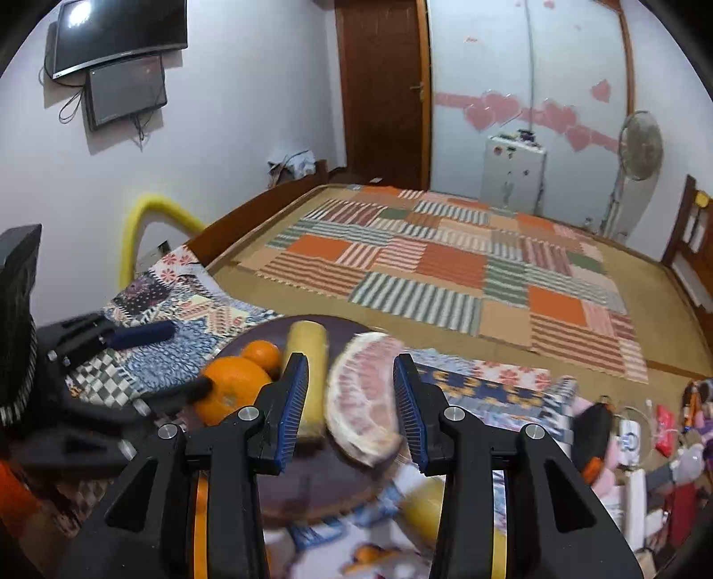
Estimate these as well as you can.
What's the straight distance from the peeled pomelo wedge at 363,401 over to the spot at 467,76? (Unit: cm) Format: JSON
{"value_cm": 201}
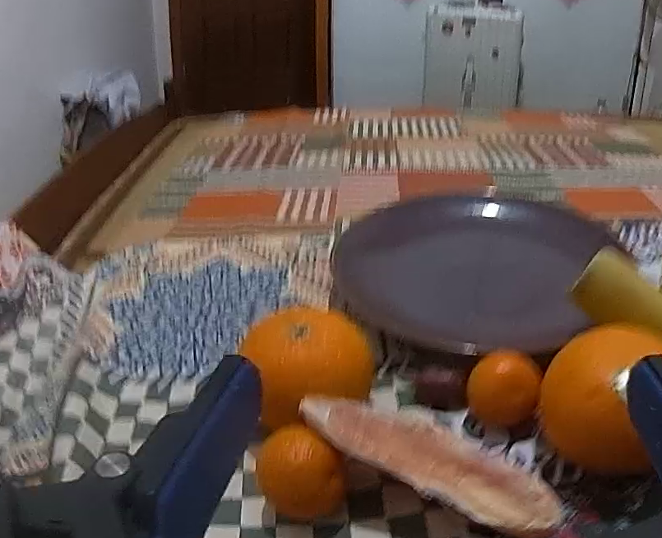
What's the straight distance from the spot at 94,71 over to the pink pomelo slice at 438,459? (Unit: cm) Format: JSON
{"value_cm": 226}
